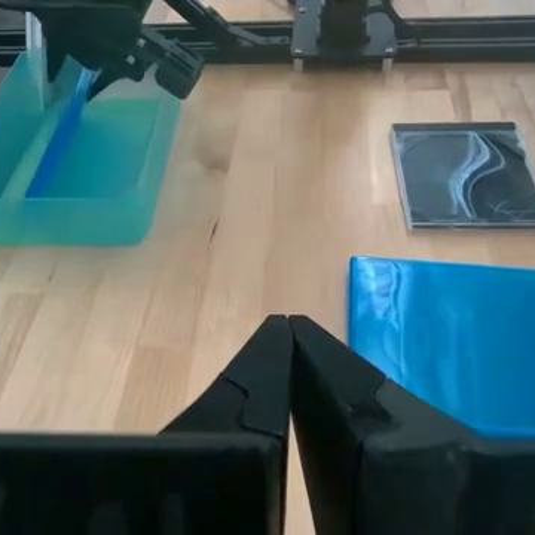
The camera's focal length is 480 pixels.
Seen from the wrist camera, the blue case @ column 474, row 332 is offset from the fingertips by one hundred sixty-four millimetres to the right.
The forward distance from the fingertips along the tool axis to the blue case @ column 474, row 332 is two hundred sixteen millimetres.
